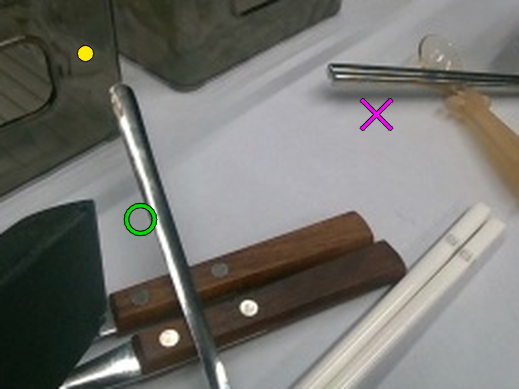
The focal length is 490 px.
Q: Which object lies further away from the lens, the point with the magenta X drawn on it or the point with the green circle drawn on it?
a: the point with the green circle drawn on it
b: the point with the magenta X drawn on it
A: b
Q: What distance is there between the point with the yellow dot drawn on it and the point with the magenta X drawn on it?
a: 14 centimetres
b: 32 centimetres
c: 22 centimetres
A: a
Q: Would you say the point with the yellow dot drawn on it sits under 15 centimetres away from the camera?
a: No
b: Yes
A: a
